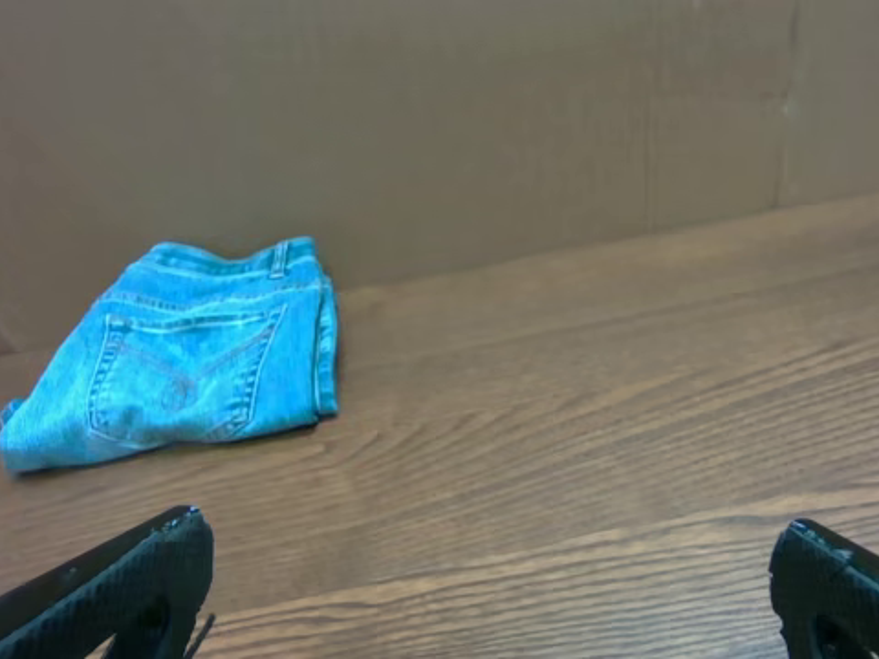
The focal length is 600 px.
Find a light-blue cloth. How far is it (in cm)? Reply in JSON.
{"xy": [195, 357], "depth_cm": 45.3}
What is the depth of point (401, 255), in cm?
60.9
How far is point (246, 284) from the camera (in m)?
0.524
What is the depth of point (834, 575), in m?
0.079
